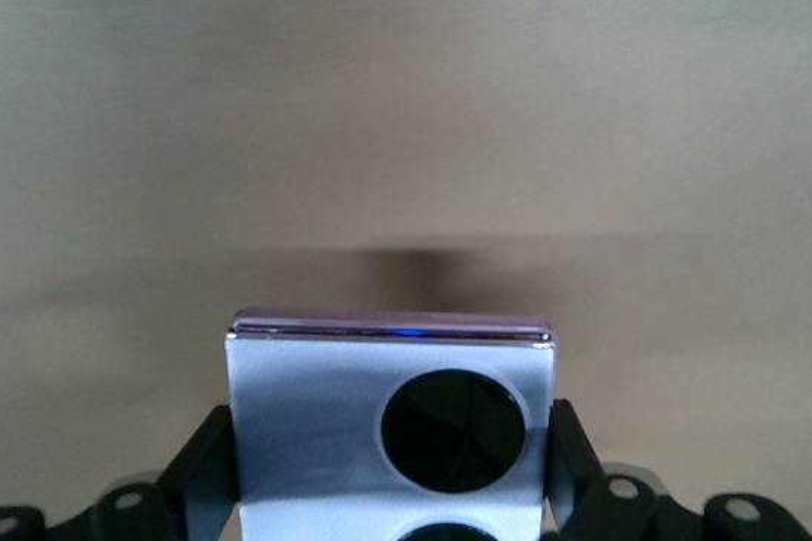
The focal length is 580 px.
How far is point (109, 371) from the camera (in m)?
0.189
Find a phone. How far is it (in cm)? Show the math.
Location: (392, 429)
Edges: (235, 436), (546, 436)
Size in pixels = 546 - 235 = 311 px
Actual size ≈ 6.9 cm
Depth = focal length * actual size / size in pixels = 580 * 6.9 / 311 = 12.9 cm
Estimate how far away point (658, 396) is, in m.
0.199
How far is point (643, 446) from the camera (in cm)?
20.7
